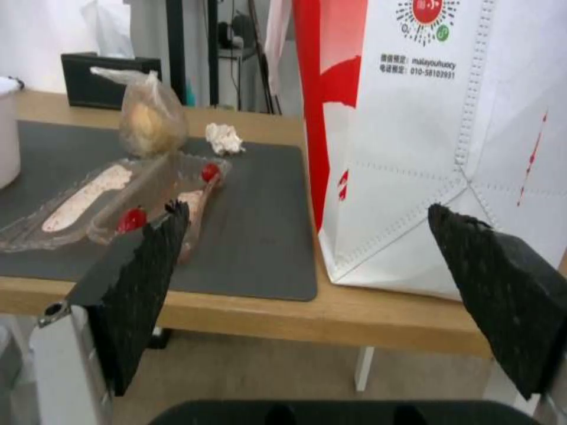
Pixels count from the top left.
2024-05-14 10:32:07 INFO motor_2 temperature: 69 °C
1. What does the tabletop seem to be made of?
The tabletop seems to be made of light-coloured wood.
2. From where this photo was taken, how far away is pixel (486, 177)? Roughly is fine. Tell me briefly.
23 cm, roughly.
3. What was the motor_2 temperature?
69 °C
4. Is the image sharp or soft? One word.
Soft
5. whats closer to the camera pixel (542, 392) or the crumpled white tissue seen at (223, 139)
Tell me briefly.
I'd say pixel (542, 392).
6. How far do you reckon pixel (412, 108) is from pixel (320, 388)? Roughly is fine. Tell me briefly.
It's about 109 cm.
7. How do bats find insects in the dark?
Many bats use echolocation, making calls and listening for the echoes.
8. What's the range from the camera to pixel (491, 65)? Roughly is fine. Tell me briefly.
It's 22 cm away.
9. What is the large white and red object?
A carrier bag
